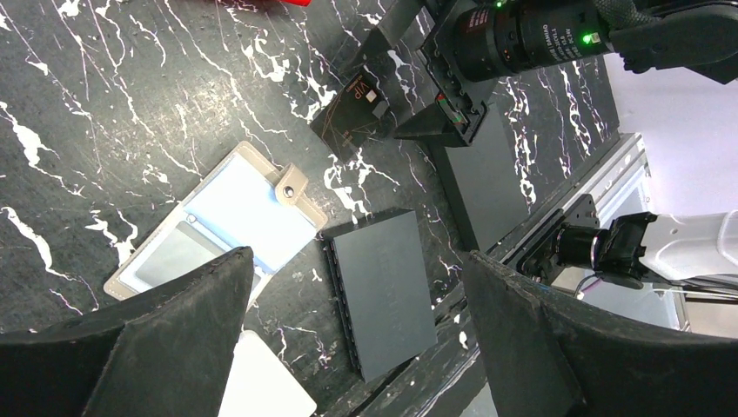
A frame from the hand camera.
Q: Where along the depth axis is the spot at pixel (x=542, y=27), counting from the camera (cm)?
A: ~24.3 cm
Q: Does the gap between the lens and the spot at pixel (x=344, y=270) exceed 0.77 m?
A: no
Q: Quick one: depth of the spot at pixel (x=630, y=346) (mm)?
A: ~57 mm
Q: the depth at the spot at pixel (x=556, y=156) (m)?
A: ~0.566 m
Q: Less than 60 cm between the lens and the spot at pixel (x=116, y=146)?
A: yes
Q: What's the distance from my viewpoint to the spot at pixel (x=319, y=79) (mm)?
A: ~362 mm
